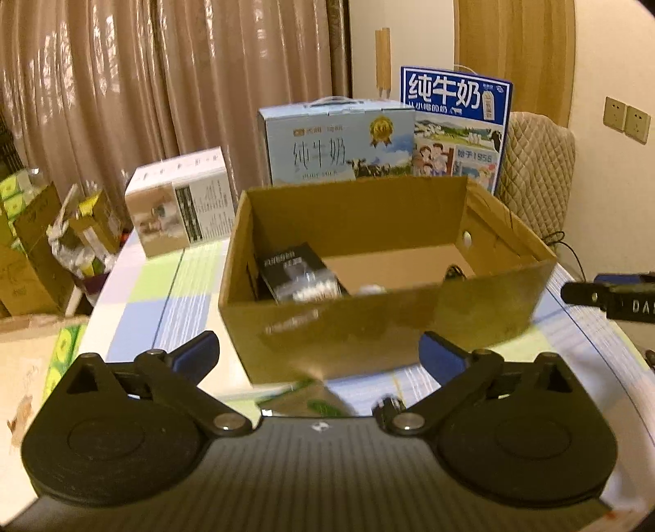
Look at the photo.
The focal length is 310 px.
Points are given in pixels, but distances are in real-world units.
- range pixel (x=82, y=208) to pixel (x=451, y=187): 1.069 m.
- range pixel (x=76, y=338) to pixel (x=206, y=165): 0.546 m.
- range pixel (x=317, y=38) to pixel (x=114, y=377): 1.396 m.
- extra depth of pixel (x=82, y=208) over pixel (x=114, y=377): 0.727 m.
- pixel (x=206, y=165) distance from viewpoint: 0.475 m.
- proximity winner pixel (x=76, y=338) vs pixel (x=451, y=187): Pixel (x=451, y=187).
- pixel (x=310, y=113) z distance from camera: 0.450 m.
